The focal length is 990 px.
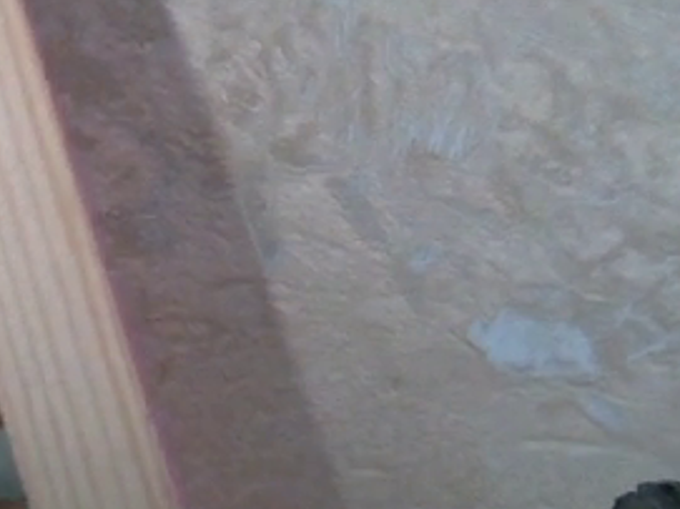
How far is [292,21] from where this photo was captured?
134mm

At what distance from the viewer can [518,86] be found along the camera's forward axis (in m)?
0.137

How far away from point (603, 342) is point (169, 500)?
0.060m

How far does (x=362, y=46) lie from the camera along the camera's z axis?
0.135 meters

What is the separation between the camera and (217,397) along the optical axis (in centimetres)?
12.5

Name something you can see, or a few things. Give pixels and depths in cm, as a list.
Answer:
- rail (11, 277): 10.8 cm

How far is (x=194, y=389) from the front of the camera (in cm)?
12.5

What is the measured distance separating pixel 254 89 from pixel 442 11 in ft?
0.093

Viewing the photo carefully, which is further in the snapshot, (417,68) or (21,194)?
(417,68)

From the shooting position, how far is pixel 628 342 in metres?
0.134

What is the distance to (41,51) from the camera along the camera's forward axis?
0.128 m

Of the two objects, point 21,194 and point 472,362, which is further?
point 472,362

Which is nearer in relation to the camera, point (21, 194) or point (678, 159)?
point (21, 194)

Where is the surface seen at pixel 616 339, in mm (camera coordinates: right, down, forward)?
(35, 11, 134)

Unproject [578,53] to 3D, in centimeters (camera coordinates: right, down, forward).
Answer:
(3.2, -2.8, 13.9)

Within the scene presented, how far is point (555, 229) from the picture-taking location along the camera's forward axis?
0.443 ft
